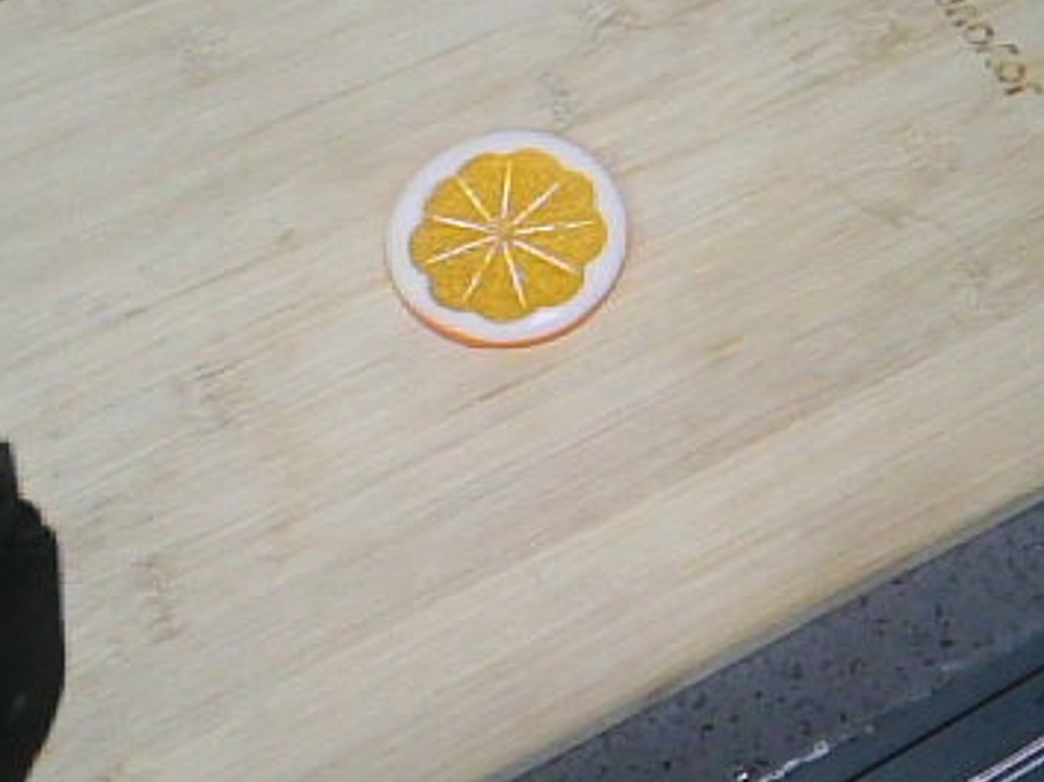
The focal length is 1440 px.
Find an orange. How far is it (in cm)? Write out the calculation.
Position in the image: (505, 237)
Edge pixels: (387, 239), (626, 239)
Size in the image = 626 - 387 = 239 px
Real size ≈ 5.6 cm
Depth = focal length * real size / size in the image = 1440 * 5.6 / 239 = 33.7 cm
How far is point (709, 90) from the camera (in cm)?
36.2
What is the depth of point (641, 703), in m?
0.290
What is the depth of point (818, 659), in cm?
30.2
